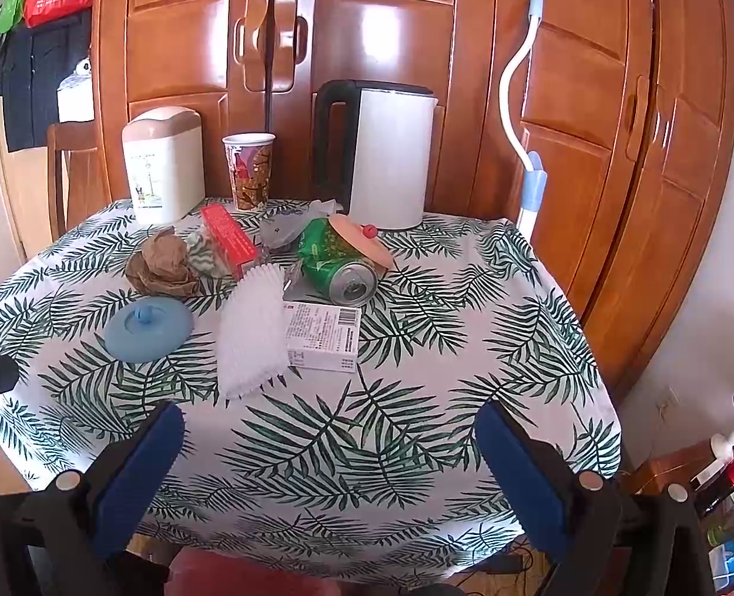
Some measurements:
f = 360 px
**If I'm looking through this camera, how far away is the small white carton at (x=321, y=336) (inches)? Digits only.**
12.3

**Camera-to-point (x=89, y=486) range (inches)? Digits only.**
2.3

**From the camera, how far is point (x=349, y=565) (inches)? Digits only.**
17.1

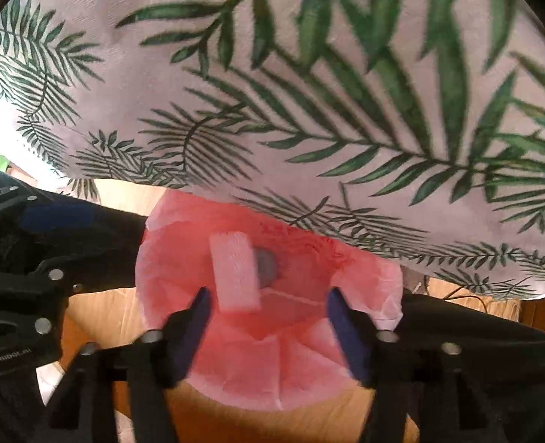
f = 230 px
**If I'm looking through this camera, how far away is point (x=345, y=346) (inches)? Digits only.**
3.6

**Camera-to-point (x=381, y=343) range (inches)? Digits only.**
2.8

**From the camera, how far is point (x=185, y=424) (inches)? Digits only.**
16.9

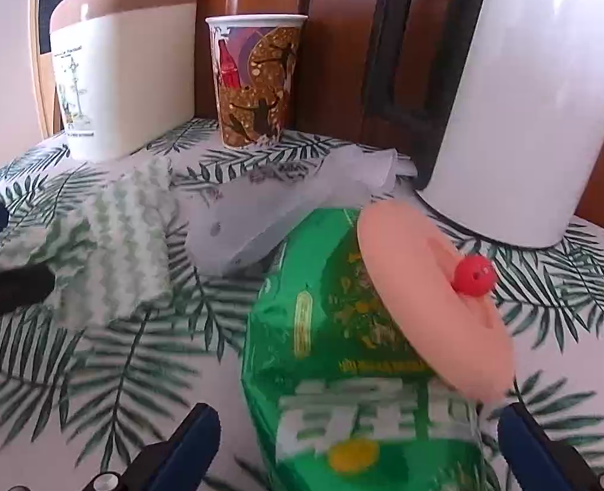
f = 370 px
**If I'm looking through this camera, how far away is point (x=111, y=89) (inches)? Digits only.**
11.4

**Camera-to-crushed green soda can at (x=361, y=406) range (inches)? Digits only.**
3.9

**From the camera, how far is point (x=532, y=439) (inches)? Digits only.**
2.8

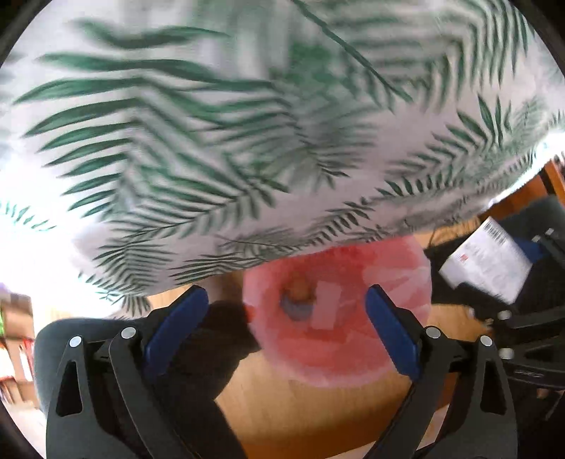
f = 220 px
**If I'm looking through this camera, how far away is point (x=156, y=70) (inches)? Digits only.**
1.7

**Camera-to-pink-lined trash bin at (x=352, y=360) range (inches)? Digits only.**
12.6

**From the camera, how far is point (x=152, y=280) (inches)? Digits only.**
8.1

